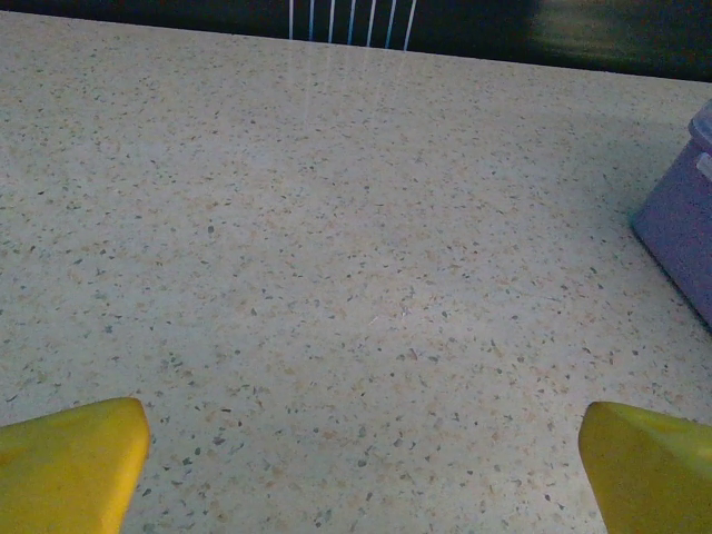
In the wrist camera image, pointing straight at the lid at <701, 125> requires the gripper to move up.
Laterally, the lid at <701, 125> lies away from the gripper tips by eighteen centimetres right.
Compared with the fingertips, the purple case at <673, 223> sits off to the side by seventeen centimetres right.
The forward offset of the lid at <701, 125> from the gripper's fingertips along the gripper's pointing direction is seventeen centimetres.
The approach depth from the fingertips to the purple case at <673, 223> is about sixteen centimetres.
